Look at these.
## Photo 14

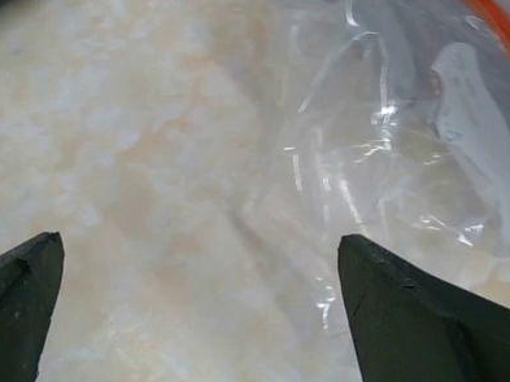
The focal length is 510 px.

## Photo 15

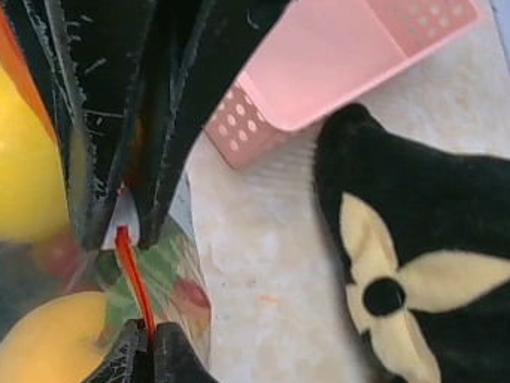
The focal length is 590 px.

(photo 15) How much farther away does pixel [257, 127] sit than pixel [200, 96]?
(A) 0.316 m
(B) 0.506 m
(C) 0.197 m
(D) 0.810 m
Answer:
A
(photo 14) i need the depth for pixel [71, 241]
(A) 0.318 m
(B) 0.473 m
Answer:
A
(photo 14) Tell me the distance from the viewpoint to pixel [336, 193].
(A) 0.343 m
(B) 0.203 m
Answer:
A
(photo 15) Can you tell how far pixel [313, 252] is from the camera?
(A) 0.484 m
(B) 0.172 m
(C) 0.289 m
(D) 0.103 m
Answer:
A
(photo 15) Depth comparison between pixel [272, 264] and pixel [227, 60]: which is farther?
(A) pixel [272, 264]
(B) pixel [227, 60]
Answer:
A
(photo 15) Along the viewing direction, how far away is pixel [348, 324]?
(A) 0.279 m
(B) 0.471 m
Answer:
B
